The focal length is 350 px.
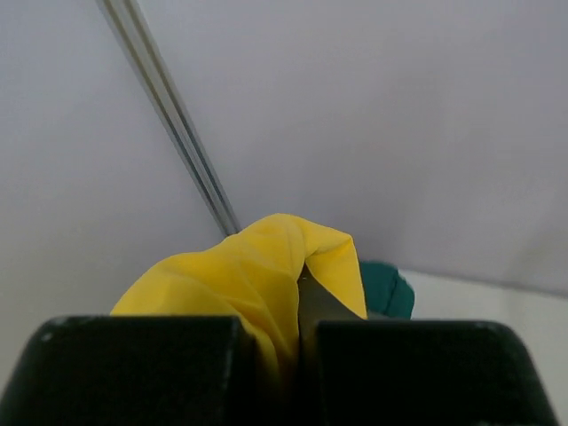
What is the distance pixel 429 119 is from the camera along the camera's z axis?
1.326 feet

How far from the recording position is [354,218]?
59.1 centimetres

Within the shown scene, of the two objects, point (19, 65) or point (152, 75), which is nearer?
point (19, 65)

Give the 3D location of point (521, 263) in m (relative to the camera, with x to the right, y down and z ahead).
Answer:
(0.380, 0.081, 0.550)

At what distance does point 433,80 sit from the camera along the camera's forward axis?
1.205ft

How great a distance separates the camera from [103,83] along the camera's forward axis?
0.406 meters

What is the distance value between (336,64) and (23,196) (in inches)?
13.81

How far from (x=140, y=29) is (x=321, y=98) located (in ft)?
0.772

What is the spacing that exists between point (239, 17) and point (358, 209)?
0.329 m

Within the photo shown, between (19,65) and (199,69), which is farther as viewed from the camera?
(199,69)

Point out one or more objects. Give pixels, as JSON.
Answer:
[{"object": "yellow shorts", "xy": [253, 275]}]

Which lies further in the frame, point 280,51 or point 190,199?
point 190,199

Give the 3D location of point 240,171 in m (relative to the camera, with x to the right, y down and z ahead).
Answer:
(-0.074, -0.069, 0.588)

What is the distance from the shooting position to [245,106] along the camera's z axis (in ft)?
1.559

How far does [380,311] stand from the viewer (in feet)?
1.614

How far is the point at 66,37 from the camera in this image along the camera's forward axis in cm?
36.0

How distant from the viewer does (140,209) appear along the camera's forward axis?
0.487 metres

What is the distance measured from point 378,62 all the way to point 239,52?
164 mm
